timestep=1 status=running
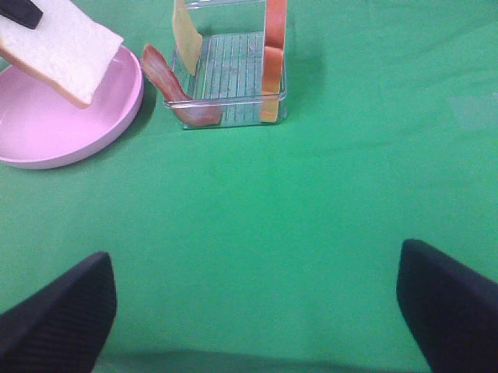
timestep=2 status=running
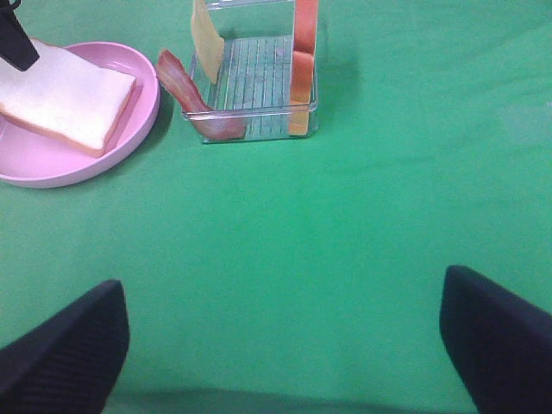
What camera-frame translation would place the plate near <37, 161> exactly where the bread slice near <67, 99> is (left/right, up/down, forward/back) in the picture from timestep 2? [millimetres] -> right: 29 millimetres; up: 65 millimetres; forward: 4 millimetres
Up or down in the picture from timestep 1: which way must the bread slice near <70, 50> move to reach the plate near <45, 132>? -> down
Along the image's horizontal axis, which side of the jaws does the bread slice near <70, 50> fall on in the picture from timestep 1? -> left
